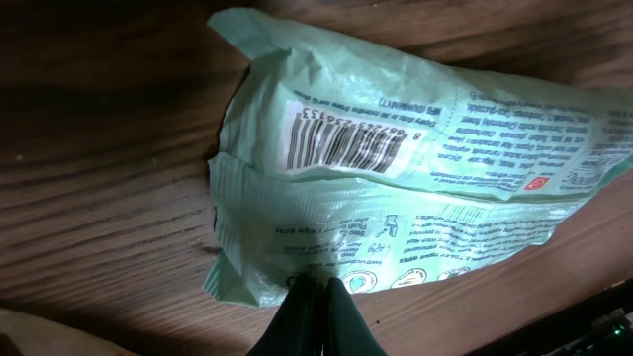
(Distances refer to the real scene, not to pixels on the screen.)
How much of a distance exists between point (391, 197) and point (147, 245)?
6.7 centimetres

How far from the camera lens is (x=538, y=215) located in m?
0.097

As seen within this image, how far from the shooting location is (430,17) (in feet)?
0.238

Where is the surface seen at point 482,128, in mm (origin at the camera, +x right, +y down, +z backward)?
(35, -11, -68)

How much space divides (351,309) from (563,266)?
256mm

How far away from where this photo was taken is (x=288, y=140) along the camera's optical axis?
62mm

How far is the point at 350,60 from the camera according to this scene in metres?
0.058

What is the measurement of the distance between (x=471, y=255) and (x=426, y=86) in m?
0.067

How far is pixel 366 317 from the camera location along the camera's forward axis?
17.8 cm

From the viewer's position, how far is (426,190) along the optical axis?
0.261 feet

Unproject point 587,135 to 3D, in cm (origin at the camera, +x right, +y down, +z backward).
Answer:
(6.7, -1.1, -7.9)

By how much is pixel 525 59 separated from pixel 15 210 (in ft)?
0.436

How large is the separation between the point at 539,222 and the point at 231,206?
0.094 meters

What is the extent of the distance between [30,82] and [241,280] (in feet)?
0.214

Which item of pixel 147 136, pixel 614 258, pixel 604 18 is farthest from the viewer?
pixel 614 258

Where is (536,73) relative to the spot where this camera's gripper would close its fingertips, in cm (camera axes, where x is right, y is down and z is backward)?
(6.7, -6.6, -0.1)

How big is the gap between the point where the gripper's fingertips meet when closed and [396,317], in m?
0.120

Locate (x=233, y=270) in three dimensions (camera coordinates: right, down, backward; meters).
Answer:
(-0.025, 0.027, -0.094)

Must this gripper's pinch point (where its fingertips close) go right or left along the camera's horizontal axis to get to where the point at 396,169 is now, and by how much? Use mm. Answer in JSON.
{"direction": "right", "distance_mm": 18}

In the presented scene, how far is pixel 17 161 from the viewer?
62mm

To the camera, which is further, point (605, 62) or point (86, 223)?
point (605, 62)

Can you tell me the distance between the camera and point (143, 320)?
109mm

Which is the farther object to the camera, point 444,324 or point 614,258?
point 614,258

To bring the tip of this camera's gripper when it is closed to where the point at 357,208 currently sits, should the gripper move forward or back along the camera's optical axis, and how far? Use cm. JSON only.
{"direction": "back", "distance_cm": 1.8}

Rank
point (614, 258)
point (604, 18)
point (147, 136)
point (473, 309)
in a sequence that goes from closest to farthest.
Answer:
point (147, 136) → point (604, 18) → point (473, 309) → point (614, 258)

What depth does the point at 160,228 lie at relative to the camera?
0.085 m
